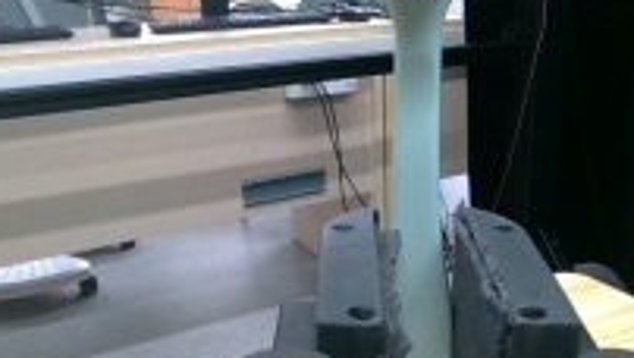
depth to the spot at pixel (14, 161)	140 cm
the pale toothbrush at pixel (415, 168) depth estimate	10 cm
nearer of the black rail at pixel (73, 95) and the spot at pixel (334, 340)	the spot at pixel (334, 340)
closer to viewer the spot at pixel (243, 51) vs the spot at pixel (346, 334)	the spot at pixel (346, 334)
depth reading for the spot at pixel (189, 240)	244 cm
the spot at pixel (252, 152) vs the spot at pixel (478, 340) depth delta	153 cm
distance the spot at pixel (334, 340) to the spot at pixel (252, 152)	154 cm
